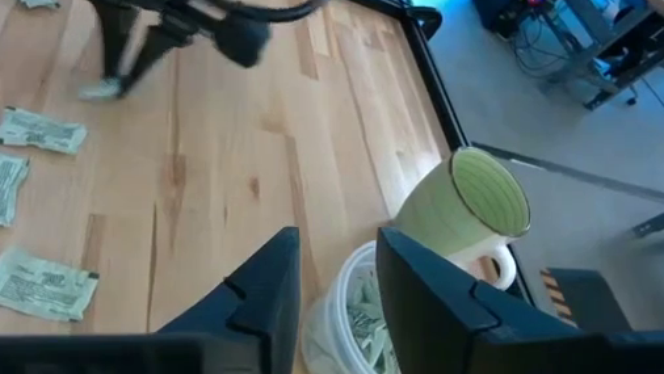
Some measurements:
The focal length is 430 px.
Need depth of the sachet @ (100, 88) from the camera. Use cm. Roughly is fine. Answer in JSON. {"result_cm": 35}
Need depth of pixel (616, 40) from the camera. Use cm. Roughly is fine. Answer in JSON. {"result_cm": 311}
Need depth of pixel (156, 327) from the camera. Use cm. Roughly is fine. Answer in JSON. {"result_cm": 27}
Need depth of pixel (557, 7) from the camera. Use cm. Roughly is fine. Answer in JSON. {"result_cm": 349}
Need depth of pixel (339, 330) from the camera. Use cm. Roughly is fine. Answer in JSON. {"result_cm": 25}
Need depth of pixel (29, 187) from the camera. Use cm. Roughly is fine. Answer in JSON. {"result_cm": 28}
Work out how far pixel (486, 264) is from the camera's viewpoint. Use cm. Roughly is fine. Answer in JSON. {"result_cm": 47}
